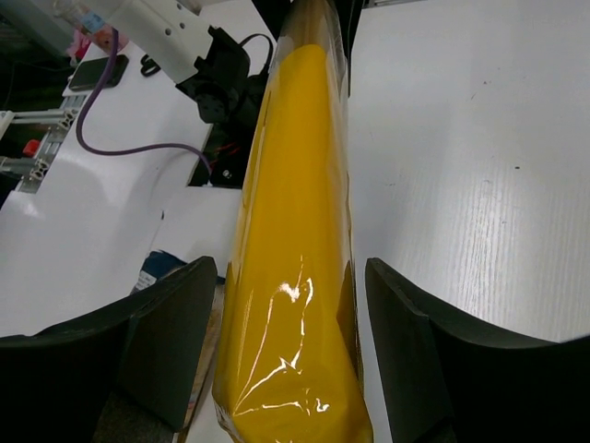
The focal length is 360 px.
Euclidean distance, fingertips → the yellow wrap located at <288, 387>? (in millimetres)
67 millimetres
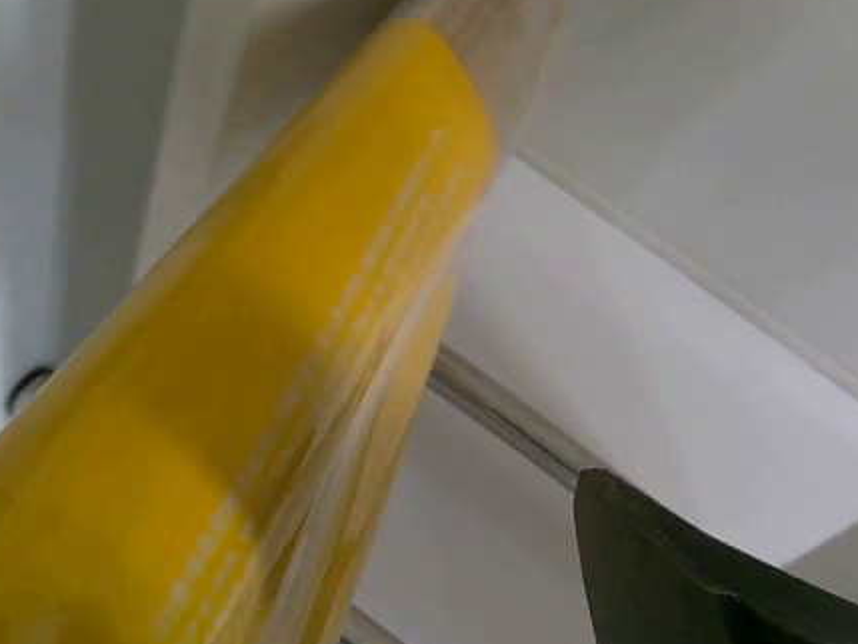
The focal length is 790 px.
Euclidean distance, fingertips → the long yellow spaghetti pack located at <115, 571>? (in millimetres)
78 millimetres
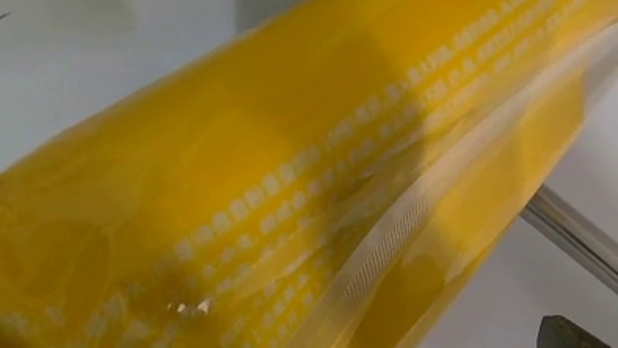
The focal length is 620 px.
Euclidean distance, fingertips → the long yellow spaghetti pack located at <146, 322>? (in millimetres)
84 millimetres
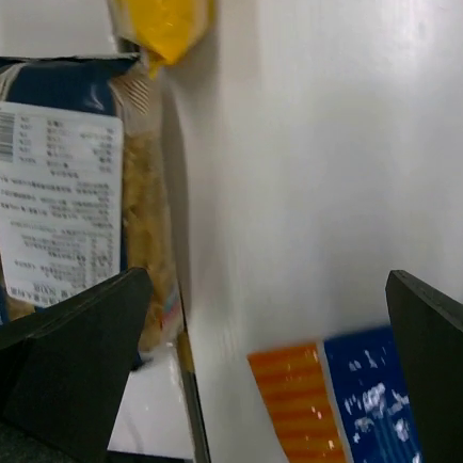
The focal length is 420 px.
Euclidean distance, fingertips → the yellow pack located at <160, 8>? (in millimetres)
129 millimetres
